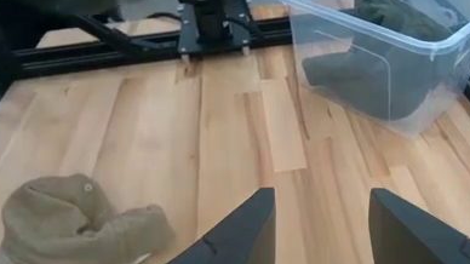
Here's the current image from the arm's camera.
Which edge of the photo, right or left, is the beige cap seen at (72, 244) nearer to?
=> Left
If you stood in front of the camera facing into its lens, which hand would be on the side of the beige cap seen at (72, 244): right or left?
=> Right
